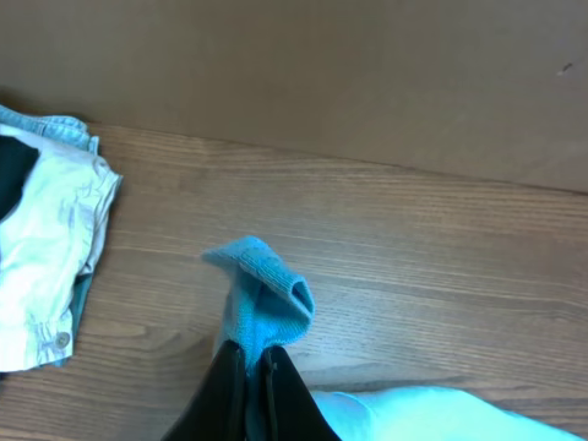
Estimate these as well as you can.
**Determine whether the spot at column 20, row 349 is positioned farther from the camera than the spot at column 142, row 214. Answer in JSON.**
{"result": false}

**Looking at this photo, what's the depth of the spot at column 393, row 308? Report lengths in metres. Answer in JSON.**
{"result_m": 0.485}

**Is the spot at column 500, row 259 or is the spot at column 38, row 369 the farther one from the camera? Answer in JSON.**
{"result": "spot at column 500, row 259"}

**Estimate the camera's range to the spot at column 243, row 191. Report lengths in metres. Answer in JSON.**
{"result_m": 0.513}

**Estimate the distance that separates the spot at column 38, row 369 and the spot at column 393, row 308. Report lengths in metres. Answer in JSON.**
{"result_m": 0.408}

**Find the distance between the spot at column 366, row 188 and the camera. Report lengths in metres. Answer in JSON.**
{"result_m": 0.537}

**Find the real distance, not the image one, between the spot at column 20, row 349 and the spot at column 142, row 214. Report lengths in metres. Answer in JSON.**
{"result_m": 0.199}

